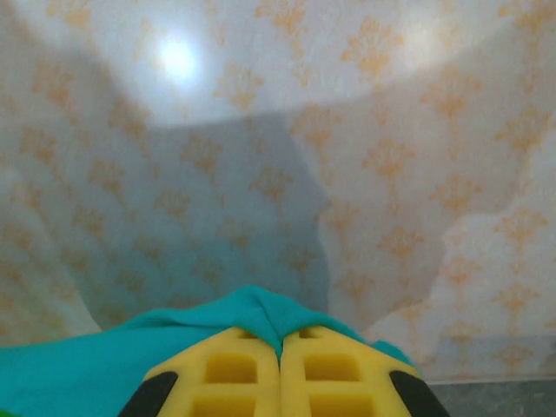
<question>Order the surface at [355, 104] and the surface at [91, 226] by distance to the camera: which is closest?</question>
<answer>the surface at [355, 104]</answer>
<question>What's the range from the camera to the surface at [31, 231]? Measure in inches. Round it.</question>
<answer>about 21 inches</answer>
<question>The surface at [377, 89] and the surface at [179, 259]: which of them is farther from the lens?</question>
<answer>the surface at [179, 259]</answer>
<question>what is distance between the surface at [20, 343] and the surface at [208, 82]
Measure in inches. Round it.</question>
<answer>about 28 inches</answer>
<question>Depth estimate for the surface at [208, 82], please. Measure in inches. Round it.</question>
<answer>about 15 inches</answer>
